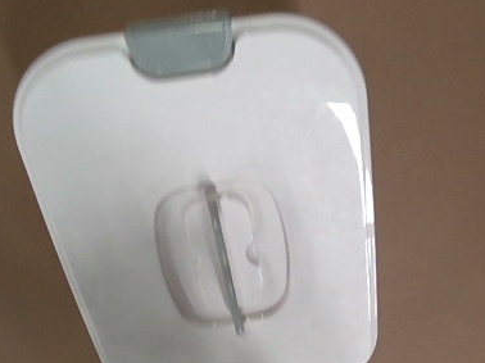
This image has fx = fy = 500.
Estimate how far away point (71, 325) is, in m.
0.56
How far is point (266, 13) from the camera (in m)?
0.45
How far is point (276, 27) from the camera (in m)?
0.32
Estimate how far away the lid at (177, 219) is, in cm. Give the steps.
Real size ≈ 23.6 cm
Opposite edges: (55, 244), (371, 182)
Size in pixels = √((371 − 55)² + (244 − 182)²) = 322 px
Depth = focal length × real size ÷ size in pixels = 500 × 23.6 ÷ 322 = 36.6 cm
